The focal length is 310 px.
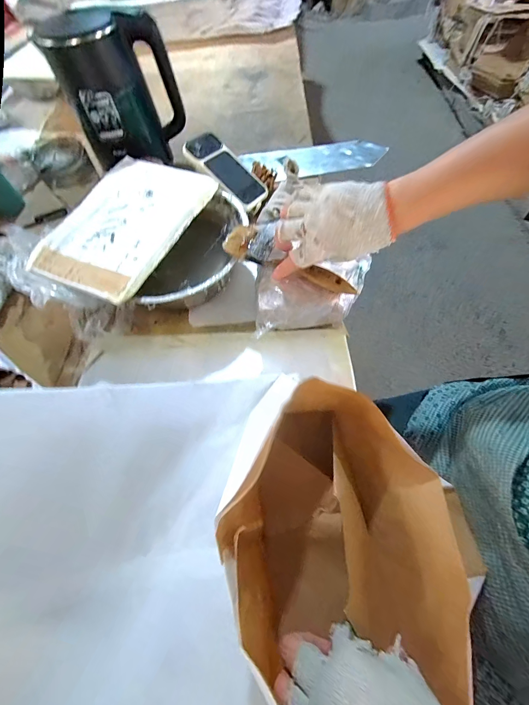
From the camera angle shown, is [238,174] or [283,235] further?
[238,174]

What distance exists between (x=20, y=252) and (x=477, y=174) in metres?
0.609

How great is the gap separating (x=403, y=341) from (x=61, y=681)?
1196 mm

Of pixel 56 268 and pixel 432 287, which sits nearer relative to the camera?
pixel 56 268

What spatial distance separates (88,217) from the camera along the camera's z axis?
1.502 feet

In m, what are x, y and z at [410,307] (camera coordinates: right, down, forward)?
(0.588, -0.179, 1.239)

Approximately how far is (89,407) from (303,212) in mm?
311

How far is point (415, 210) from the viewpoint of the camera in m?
0.307

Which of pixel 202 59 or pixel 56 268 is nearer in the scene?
pixel 56 268

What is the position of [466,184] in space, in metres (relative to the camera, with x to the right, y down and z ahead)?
(0.189, -0.156, 0.287)

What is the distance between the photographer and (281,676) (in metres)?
0.231

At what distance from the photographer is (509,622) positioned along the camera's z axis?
26.1cm

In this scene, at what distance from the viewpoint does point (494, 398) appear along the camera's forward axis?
37.6 centimetres

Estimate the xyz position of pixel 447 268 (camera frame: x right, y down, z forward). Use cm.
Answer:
(76.6, -35.3, 128.6)

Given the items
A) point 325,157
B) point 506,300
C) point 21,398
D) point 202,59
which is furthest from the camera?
point 506,300

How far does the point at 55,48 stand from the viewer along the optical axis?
1.500 ft

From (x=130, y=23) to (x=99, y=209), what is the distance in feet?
0.971

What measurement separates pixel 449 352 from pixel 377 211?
102.8 cm

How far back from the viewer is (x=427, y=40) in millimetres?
1867

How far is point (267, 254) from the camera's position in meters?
0.400

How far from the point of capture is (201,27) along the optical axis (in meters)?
0.925

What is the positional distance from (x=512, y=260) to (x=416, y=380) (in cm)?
70.3

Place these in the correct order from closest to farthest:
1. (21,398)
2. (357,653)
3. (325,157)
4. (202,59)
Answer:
(357,653) < (21,398) < (325,157) < (202,59)
